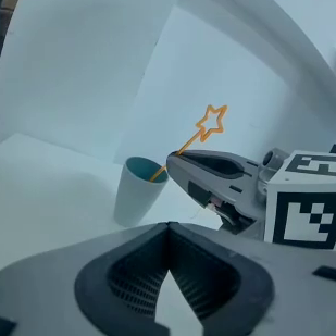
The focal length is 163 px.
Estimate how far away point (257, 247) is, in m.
0.063
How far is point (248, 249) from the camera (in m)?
0.062
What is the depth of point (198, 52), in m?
0.548
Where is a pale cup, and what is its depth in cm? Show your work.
Pixel: (137, 191)
Opposite edges: (117, 186), (155, 199)
Apparent size = √((155 − 117)² + (199 − 186)²) = 40 px
True size ≈ 6.6 cm
Distance from the camera = focal length × true size / apparent size = 163 × 6.6 / 40 = 26.9 cm
